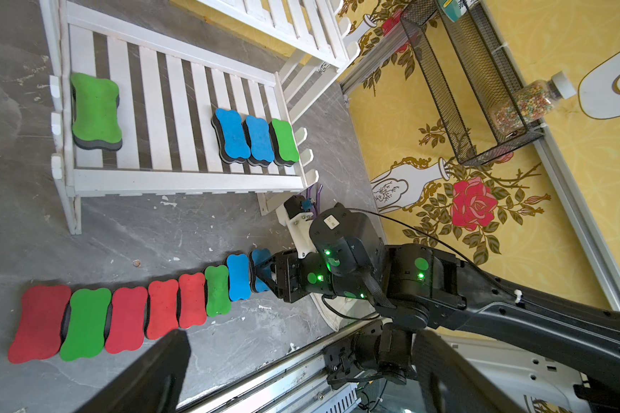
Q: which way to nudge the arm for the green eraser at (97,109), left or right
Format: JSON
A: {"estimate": "left"}
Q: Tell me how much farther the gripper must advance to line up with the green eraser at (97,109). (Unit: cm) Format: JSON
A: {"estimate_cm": 18.9}
